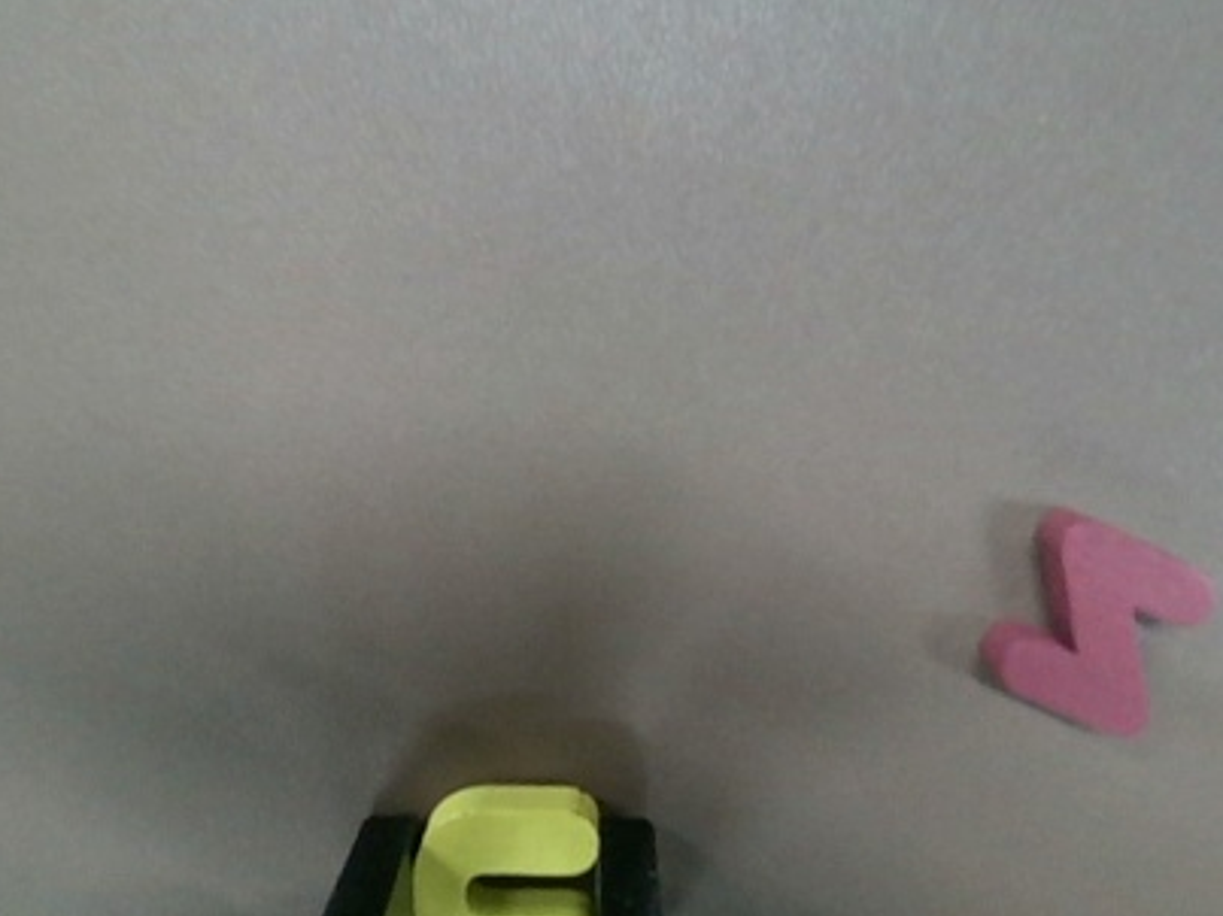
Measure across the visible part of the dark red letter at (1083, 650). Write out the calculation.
Physical size ≈ 2.4 cm
Edges: (1053, 713), (1138, 538)
Size in the image = √((1138 - 1053)² + (713 - 538)²) = 195 px
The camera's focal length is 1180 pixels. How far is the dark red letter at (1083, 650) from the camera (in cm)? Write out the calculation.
Distance = focal length · physical size / size in the image = 1180 · 2.4 / 195 = 14.5 cm
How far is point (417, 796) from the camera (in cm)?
15.1
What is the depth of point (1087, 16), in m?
0.141
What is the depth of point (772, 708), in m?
0.152
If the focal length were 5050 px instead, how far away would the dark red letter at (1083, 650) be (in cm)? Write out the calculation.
Distance = focal length · physical size / size in the image = 5050 · 2.4 / 195 = 62.2 cm
